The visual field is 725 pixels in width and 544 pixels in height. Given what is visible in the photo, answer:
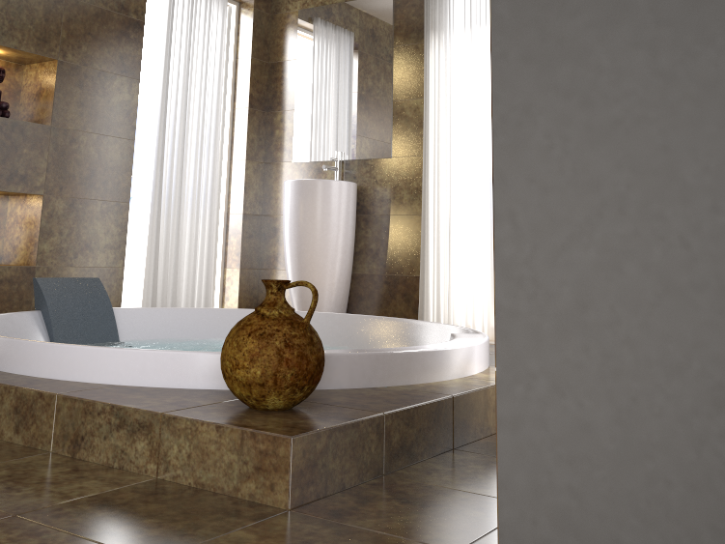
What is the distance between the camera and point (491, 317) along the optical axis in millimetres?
4830

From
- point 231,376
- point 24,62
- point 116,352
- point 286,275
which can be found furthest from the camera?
point 286,275

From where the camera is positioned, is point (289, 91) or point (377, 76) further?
point (289, 91)

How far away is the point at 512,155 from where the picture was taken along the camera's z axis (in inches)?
29.8

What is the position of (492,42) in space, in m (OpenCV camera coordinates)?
(0.12, -0.21, 0.76)

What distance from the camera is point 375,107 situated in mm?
5283

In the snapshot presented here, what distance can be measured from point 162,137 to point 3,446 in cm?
308

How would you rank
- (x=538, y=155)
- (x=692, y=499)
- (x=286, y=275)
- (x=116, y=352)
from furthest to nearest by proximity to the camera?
(x=286, y=275), (x=116, y=352), (x=538, y=155), (x=692, y=499)

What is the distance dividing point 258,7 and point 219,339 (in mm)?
2813

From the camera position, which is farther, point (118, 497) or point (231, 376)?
point (231, 376)

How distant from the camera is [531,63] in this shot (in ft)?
2.44

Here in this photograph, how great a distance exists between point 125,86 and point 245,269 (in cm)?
155

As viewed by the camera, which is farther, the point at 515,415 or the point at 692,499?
the point at 515,415

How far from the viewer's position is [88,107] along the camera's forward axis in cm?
444

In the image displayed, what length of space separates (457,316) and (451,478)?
3.05 metres

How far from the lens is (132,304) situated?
5928mm

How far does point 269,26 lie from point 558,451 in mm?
5394

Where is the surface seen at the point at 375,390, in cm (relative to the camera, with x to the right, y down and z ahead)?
(3, 29, 224)

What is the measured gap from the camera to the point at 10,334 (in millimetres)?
3084

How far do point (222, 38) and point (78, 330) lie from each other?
8.30ft

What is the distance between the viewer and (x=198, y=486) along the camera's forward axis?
69.6 inches

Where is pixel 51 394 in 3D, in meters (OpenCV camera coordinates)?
(-0.71, 0.27, 2.01)

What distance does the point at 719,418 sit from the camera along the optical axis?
68 cm
